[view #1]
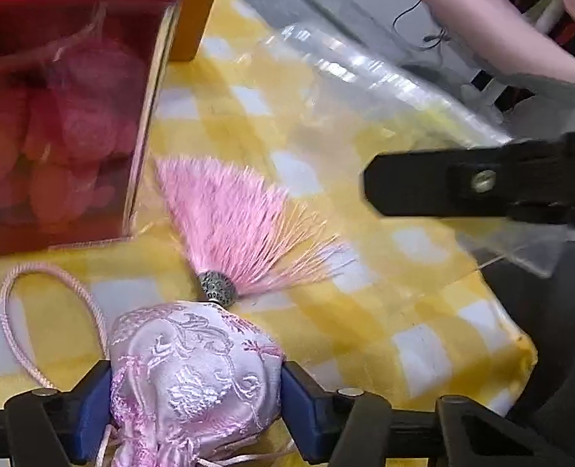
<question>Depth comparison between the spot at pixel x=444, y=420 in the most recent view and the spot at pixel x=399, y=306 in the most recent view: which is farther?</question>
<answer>the spot at pixel x=399, y=306 in the most recent view</answer>
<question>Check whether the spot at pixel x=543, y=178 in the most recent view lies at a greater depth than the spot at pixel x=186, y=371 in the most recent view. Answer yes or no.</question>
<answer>no</answer>
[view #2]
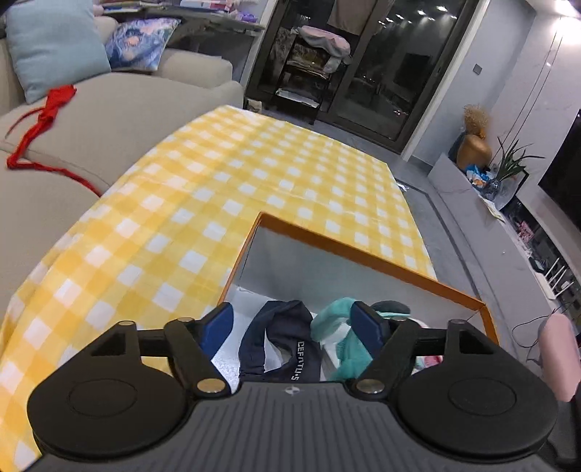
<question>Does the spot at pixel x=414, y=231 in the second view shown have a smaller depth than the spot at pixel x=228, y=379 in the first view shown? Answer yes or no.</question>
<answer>no</answer>
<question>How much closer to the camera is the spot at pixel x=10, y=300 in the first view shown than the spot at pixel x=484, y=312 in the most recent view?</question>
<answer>10cm</answer>
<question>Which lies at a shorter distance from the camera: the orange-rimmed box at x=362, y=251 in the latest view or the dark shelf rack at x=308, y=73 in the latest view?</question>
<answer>the orange-rimmed box</answer>
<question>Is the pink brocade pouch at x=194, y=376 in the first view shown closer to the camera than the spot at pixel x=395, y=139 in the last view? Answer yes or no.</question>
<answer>yes</answer>
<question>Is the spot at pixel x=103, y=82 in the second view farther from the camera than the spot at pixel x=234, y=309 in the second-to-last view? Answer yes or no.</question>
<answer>yes</answer>
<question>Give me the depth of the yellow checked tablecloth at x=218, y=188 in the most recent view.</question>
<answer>roughly 43cm</answer>
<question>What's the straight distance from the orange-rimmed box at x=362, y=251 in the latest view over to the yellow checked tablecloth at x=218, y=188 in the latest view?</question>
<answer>roughly 28cm</answer>
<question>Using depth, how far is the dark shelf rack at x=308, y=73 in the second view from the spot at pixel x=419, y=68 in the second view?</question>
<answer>roughly 110cm</answer>
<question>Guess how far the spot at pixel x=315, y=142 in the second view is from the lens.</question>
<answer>roughly 73cm</answer>
